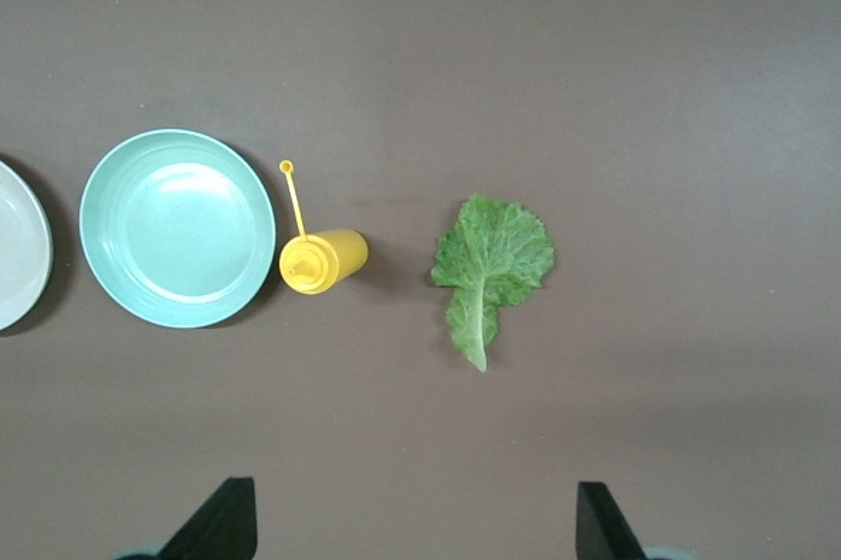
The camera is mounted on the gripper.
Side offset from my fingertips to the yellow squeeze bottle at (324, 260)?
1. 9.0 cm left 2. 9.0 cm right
1.
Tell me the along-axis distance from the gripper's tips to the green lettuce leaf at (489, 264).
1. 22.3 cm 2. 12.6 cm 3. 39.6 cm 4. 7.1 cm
3.
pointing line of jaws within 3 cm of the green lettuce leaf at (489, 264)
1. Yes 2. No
2.
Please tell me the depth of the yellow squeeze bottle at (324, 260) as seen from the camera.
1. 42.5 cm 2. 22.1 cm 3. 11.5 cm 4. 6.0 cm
1.
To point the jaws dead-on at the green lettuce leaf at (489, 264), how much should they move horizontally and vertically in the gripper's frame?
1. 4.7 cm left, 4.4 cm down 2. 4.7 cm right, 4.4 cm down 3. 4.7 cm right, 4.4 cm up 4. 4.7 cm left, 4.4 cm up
3.
